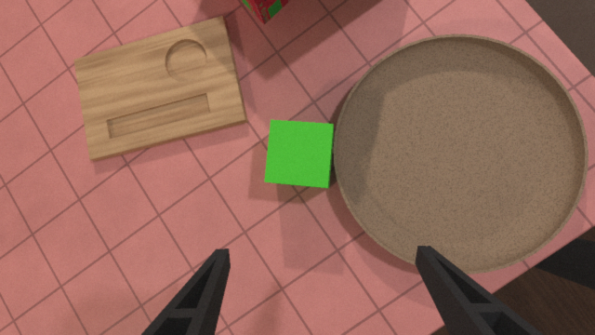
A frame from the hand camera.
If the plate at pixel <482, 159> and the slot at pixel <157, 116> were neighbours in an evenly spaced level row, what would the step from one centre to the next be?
236 millimeters

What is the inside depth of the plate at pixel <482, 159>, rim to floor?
16 millimeters

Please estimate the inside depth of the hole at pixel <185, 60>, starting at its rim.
4 millimeters

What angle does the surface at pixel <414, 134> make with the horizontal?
0 deg

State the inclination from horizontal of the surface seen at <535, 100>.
25 deg

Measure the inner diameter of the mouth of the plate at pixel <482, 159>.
168 millimeters

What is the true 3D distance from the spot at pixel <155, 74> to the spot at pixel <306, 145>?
153 millimeters

